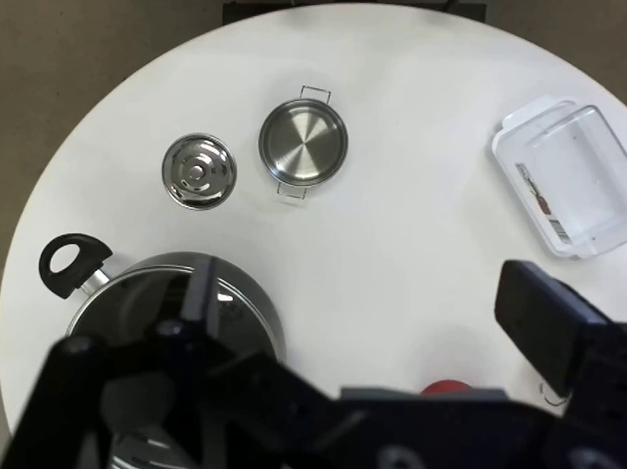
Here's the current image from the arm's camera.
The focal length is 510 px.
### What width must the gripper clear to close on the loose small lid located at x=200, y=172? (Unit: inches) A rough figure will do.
Approximately 4in.

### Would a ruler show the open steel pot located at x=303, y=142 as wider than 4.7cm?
Yes.

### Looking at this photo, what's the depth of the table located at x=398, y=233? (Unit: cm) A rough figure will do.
Approximately 62cm.

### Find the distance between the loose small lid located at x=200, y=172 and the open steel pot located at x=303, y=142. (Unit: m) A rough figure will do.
Approximately 0.14m.

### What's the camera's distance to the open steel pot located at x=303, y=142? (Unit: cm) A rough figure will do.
Approximately 60cm.

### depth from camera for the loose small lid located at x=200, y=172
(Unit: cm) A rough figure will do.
Approximately 64cm.

